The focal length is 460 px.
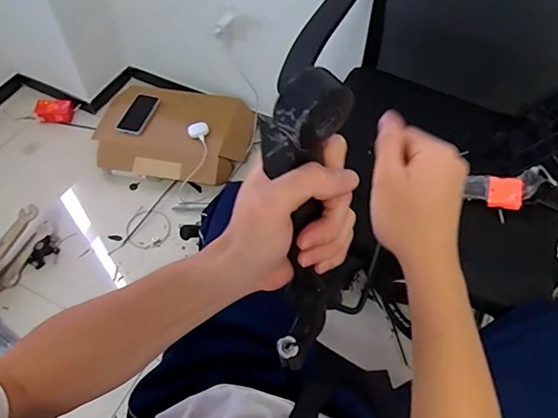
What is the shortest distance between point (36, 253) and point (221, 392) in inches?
35.40

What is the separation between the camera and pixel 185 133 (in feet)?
4.349

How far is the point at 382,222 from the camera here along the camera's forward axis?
346 millimetres

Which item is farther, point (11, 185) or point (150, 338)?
point (11, 185)

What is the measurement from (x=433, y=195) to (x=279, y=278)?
0.416ft

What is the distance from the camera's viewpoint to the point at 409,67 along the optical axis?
40.09 inches

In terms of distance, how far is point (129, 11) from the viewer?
1343mm

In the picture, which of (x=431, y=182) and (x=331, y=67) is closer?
(x=431, y=182)

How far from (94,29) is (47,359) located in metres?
1.291

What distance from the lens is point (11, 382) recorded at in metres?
0.357

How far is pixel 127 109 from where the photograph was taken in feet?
4.521

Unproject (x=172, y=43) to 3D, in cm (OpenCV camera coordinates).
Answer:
(-34.5, -53.9, 150.3)

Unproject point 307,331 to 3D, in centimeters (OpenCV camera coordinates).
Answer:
(2.1, 8.9, 33.8)

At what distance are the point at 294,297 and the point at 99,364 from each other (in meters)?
0.159

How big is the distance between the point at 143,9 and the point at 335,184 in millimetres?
1273

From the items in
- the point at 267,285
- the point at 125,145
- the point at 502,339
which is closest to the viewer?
the point at 267,285

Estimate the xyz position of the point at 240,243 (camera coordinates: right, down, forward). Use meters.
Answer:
(-0.024, 0.021, 0.285)

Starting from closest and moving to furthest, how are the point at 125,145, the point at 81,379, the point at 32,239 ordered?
the point at 81,379 < the point at 32,239 < the point at 125,145

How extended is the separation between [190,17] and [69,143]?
1.747 feet

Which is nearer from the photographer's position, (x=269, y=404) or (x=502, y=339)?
(x=269, y=404)

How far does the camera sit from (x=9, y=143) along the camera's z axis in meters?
1.406

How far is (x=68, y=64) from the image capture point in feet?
5.011

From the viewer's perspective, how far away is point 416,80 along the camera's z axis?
3.352ft
